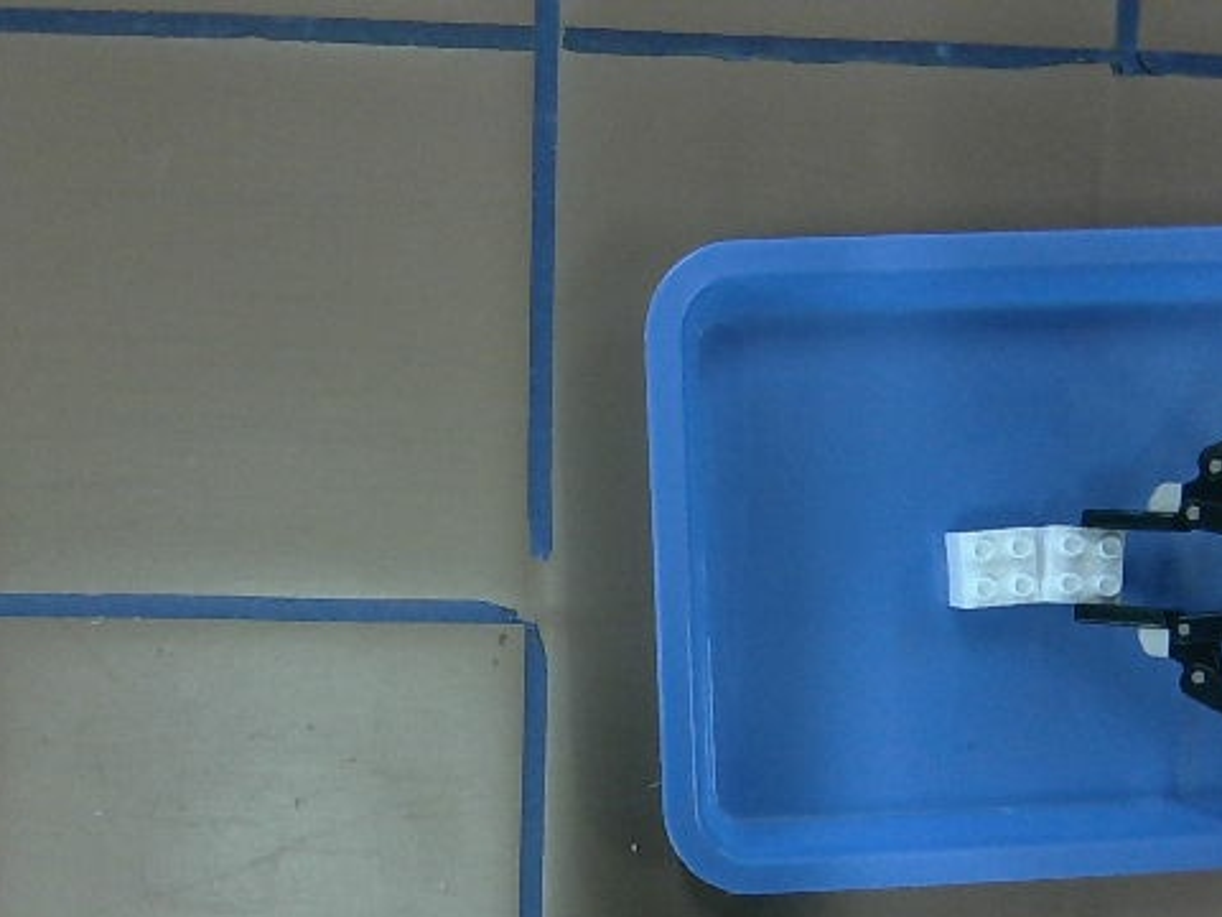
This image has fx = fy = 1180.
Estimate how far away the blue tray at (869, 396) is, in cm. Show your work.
Physical size: about 26.4 cm
Opposite edges: (1019, 236), (1044, 877)
Size in pixels = sqrt((1044 - 1019)^2 + (877 - 236)^2) = 641 px
Depth = focal length * physical size / size in pixels = 1180 * 26.4 / 641 = 48.6 cm
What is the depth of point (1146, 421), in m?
0.514
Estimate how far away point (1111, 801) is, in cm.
52.5
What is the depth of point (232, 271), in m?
0.495
